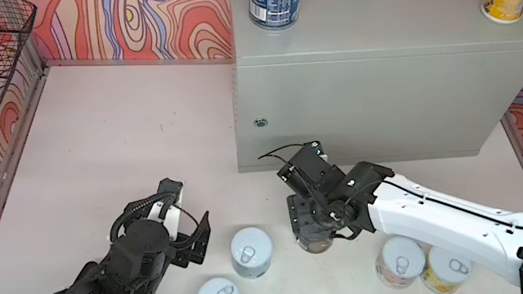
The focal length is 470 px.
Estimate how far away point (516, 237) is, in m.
0.47
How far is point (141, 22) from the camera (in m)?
1.19
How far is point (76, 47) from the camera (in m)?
1.24
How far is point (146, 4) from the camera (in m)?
1.15
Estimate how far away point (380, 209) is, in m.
0.57
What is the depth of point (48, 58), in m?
1.26
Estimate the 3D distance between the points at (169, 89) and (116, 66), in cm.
15.6
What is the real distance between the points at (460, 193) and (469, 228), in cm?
53.7
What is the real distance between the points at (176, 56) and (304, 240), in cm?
62.3
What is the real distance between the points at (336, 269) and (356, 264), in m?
0.04
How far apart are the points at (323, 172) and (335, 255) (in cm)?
30.6
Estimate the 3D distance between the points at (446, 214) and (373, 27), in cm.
38.2
